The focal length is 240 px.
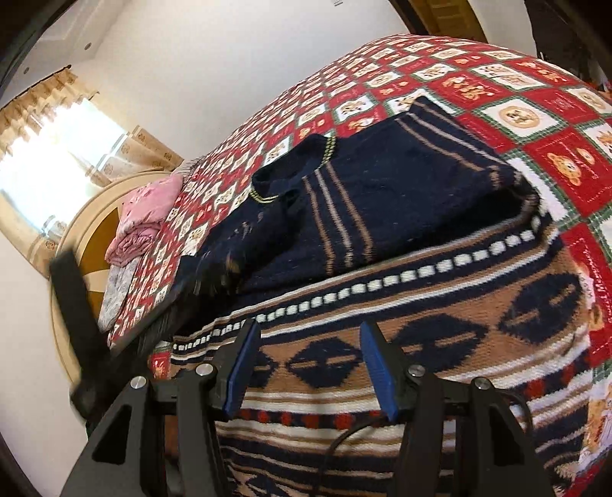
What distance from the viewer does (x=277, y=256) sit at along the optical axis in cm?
23.8

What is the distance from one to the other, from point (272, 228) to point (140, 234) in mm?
1130

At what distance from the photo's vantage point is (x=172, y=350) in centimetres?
29.5

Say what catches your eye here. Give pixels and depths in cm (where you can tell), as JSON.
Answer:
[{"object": "pink blanket", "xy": [141, 218], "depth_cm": 95.4}, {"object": "headboard", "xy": [77, 237]}]

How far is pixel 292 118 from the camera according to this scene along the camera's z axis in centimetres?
55.7

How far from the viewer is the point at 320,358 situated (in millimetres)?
161

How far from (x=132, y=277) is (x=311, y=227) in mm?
1179

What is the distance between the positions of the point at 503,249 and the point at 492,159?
74 mm

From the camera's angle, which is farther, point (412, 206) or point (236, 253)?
point (236, 253)

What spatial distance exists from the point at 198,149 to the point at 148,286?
5.834ft

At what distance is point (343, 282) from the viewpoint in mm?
183

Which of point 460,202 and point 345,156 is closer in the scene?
point 460,202

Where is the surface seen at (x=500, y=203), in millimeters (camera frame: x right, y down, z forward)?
(131, -41, 115)

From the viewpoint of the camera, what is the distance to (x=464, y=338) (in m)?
0.11

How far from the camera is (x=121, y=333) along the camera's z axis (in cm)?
64.8

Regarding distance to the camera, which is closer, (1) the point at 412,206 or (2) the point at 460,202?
(2) the point at 460,202

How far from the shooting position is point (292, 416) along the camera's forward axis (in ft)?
0.49

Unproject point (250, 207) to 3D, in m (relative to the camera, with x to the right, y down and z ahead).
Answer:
(-0.091, -0.089, 0.361)
